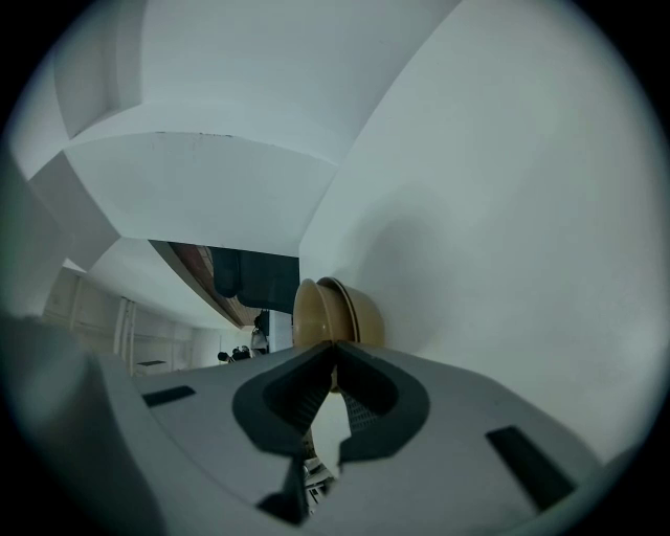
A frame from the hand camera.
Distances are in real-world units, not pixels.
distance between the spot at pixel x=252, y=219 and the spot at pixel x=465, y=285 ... 45.8 centimetres
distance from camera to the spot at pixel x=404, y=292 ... 13.8 centimetres
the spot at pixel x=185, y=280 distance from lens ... 86.7 centimetres
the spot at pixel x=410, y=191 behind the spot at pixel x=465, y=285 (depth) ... 4.8 centimetres
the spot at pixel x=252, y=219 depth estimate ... 39.6 centimetres
